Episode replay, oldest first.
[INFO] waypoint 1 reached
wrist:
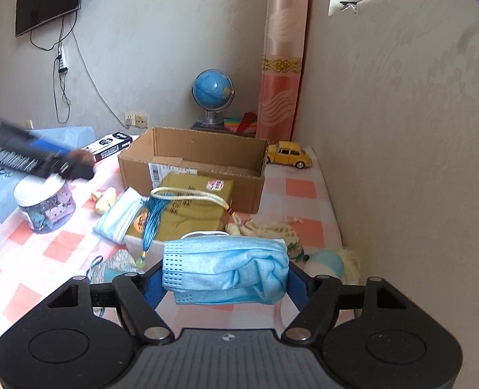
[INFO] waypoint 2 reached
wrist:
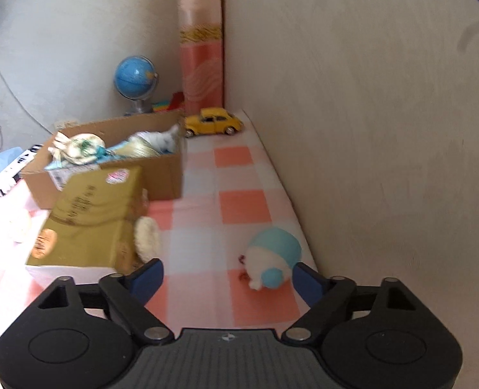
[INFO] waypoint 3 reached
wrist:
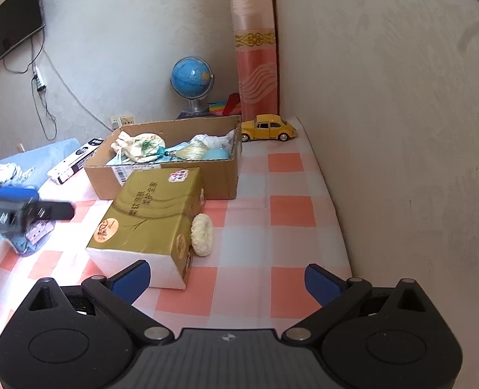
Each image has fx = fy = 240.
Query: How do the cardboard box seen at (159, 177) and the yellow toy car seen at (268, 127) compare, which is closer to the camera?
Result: cardboard box
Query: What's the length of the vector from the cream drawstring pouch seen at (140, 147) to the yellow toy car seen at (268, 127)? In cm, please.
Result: 23.4
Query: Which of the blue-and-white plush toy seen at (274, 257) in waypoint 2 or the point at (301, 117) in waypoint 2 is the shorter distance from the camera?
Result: blue-and-white plush toy seen at (274, 257) in waypoint 2
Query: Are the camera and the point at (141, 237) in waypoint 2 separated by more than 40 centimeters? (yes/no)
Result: no
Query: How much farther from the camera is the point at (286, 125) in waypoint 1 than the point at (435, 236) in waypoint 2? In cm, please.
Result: 84.2
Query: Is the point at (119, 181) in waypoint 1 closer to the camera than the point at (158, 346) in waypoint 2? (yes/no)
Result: no
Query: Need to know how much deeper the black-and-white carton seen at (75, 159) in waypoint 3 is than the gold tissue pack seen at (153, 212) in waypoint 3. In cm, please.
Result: 22.0
